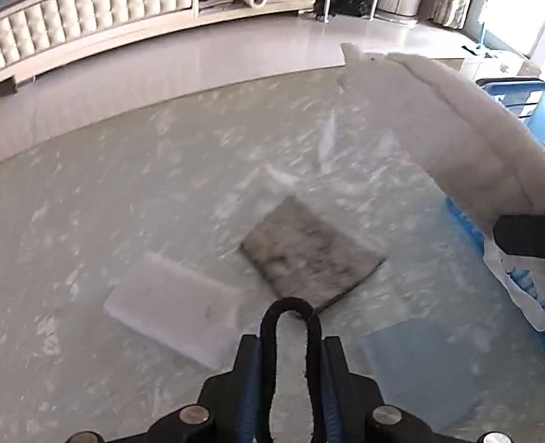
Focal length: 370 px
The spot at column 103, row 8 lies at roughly 111.7 cm from the camera.
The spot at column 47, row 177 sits 33.3 cm from the camera.
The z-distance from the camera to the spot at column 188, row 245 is 29.8 cm.
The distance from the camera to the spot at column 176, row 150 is 36.4 cm.
